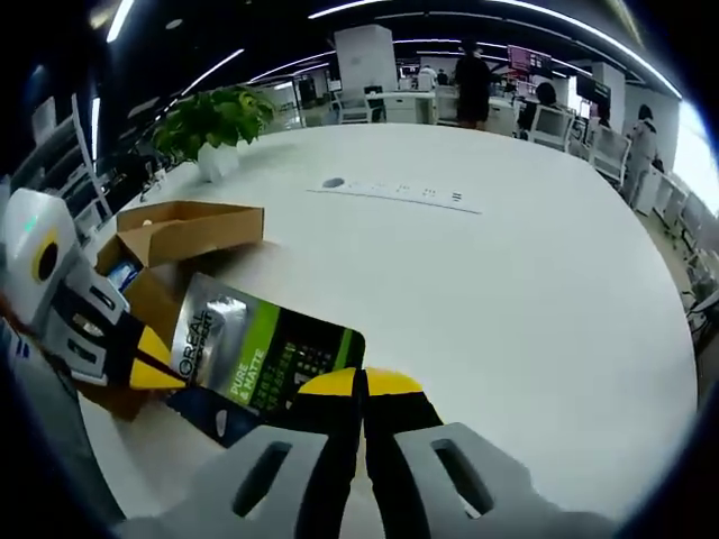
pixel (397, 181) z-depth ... 38.4 cm
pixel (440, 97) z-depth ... 207.9 cm
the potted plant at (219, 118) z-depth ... 46.3 cm
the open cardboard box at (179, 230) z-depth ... 16.6 cm
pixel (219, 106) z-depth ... 42.7 cm
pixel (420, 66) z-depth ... 382.8 cm
